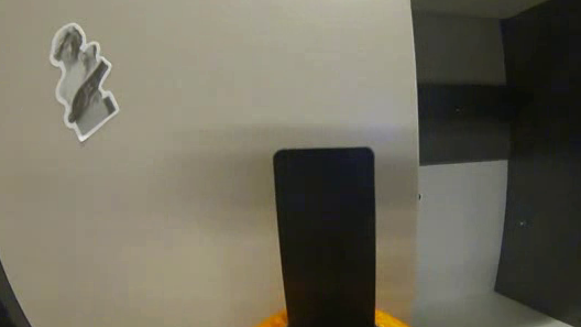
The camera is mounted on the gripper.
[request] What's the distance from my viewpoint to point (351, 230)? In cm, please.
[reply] Approximately 10.9 cm
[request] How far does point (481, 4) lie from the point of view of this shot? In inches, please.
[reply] Approximately 13.8 in
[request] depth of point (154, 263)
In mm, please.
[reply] Approximately 163 mm
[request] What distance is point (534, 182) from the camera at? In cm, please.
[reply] Approximately 36.6 cm
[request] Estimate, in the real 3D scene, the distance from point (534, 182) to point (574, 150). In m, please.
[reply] Approximately 0.092 m
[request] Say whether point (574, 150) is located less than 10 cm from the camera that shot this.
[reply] No
